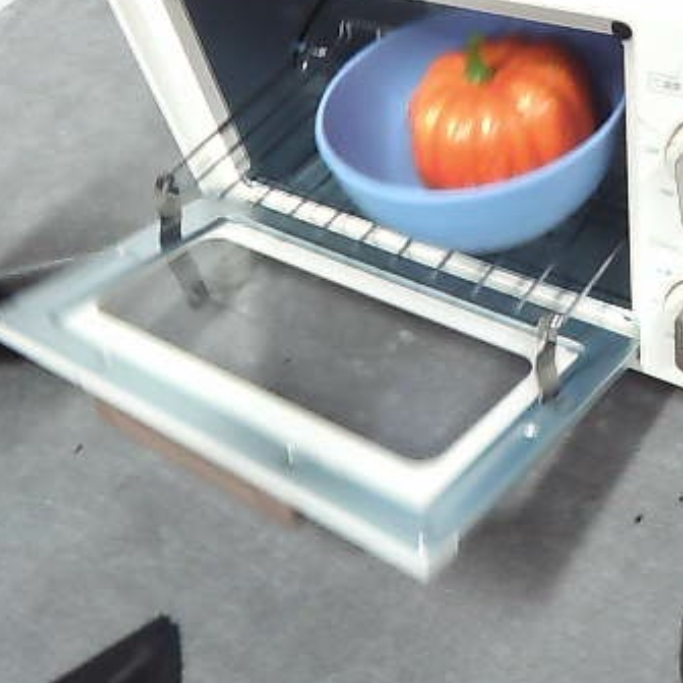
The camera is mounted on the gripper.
**Question:** In a 1x2 grid whose cells are indexed by decreasing x, which cell contains the orange pumpkin at 501,106, column 0 or column 1?
a: column 1
b: column 0
**Answer:** b

**Question:** What sign is the orange pumpkin at 501,106's horizontal offset from centre if rightward counts as positive, negative or positive?
a: positive
b: negative
**Answer:** a

